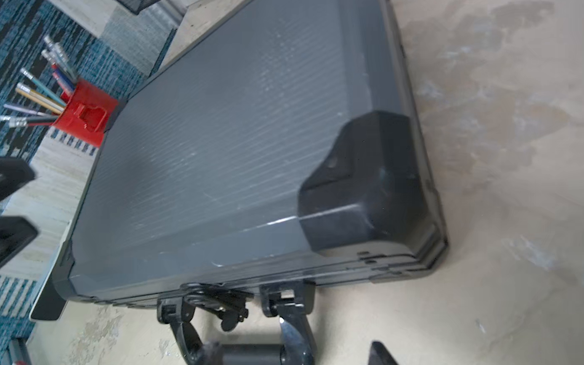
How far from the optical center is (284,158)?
0.481 feet

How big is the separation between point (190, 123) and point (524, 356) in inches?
9.99

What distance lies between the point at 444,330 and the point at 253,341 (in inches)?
6.00

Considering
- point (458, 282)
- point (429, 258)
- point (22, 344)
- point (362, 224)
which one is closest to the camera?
point (362, 224)

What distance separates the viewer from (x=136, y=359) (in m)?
0.313

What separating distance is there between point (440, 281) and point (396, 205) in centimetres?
10.2

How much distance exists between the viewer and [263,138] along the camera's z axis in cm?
16.3

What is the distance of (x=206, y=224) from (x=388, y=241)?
0.330ft

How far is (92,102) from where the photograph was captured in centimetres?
48.4

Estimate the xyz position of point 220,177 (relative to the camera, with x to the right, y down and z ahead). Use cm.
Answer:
(-4.3, -0.2, 17.4)

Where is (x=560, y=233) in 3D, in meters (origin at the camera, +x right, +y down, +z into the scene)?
(0.149, 0.027, 0.154)

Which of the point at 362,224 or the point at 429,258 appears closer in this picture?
the point at 362,224

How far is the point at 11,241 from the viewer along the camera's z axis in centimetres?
15.7

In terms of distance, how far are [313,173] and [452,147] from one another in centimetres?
13.6

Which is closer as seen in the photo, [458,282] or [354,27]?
[354,27]

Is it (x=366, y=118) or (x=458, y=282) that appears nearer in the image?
(x=366, y=118)

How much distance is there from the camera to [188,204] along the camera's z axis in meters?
0.182

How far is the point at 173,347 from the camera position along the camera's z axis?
288 millimetres

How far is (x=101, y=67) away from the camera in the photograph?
24.45 inches

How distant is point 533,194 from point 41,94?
695 mm

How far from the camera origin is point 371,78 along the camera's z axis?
135 millimetres

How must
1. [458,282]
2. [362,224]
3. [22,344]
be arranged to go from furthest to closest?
[22,344] > [458,282] > [362,224]

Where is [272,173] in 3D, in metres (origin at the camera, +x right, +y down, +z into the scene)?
(-0.010, -0.004, 0.147)
